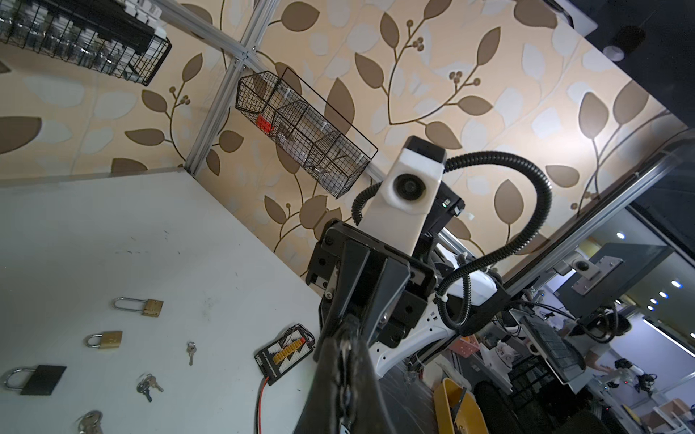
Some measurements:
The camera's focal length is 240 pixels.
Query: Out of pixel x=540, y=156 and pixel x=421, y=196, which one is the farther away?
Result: Pixel x=540, y=156.
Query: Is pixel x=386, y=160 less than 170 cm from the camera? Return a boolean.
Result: True
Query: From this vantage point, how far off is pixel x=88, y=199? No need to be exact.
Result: 54 cm.
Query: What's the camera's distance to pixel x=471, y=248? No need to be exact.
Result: 72 cm.
